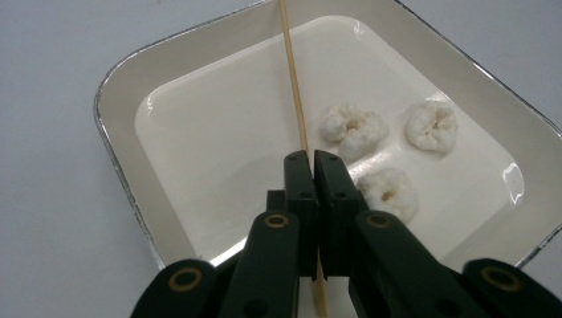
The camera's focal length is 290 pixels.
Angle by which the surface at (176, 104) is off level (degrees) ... 1°
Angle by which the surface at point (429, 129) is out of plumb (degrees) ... 74°
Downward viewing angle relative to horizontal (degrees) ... 63°
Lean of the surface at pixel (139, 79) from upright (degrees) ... 21°
